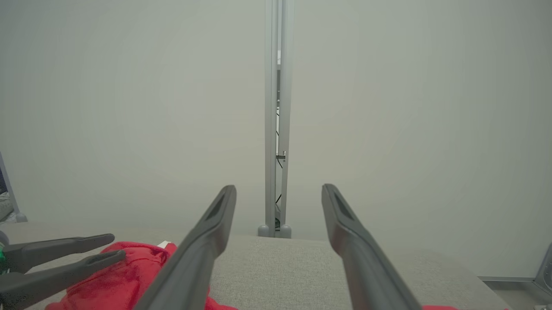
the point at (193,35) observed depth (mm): 581
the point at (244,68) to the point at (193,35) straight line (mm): 166
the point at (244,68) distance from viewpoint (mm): 599
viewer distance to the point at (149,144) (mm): 669
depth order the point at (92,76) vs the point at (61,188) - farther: point at (61,188)
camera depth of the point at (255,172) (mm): 678
